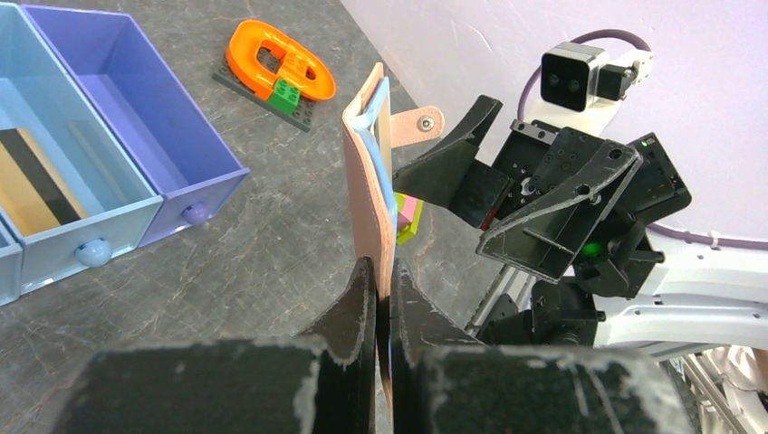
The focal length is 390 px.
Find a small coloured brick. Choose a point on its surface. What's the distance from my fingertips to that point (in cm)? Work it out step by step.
Where the fingertips would meet: at (385, 267), depth ≈ 14.9 cm
Small coloured brick: at (283, 99), depth ≈ 46.7 cm
Forward = object depth − fingertip depth = 46.7 − 14.9 = 31.8 cm
Right of the fingertips ≈ -12.6 cm
Down from the fingertips ≈ -16.1 cm
Distance = √(forward² + right² + down²) = √(31.8² + (-12.6)² + (-16.1)²) = 37.8 cm
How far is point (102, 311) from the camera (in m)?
0.268
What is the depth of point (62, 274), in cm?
25.9
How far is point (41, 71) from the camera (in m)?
0.268
